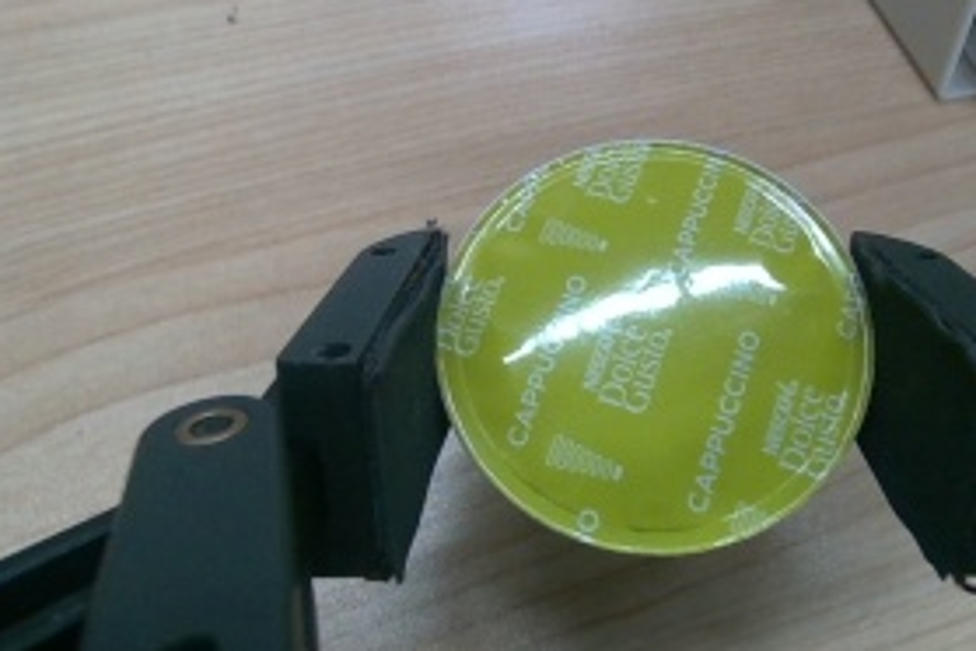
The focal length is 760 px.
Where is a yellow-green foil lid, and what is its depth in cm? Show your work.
Location: (655, 327)
Endpoints: (439, 346), (869, 346)
Size in the image = 869 - 439 = 430 px
Real size ≈ 5.0 cm
Distance from the camera = focal length · real size / size in the image = 760 · 5.0 / 430 = 8.8 cm
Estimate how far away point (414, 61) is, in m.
0.176
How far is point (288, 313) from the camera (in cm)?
14.3
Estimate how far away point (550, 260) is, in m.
0.089
